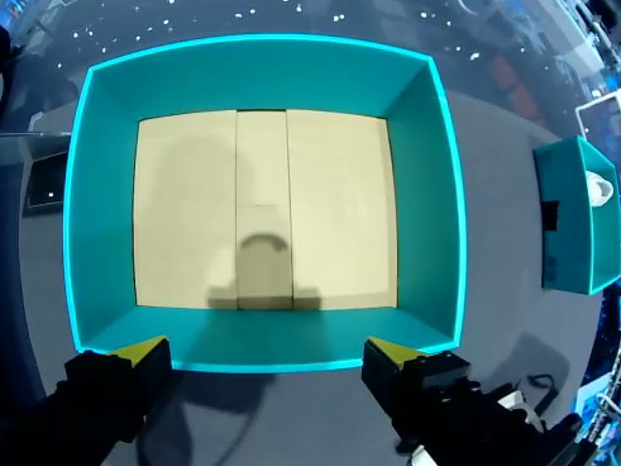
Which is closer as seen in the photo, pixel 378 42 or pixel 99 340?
pixel 99 340

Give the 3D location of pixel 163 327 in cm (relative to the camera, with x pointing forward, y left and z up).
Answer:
(24.1, 15.4, -10.0)

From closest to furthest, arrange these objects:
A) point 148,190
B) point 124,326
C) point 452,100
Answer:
point 124,326
point 148,190
point 452,100

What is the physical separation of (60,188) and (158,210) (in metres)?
0.201

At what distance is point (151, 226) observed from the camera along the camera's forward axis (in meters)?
0.305

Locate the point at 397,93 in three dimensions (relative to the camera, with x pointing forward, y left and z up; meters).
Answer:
(0.290, -0.113, 0.174)

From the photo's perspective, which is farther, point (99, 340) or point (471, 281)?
point (471, 281)

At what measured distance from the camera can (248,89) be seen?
28.0 centimetres

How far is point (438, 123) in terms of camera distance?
0.235m

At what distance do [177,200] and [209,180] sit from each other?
0.161ft

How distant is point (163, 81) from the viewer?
234mm

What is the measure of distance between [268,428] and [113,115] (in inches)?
18.93

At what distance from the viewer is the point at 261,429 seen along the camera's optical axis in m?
0.320

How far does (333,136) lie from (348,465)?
0.539 metres

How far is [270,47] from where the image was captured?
0.212 m

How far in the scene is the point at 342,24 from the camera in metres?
0.359

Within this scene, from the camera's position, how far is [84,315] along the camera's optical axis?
7.07 inches

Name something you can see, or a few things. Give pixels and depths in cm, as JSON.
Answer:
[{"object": "box", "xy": [263, 55], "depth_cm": 22.2}]
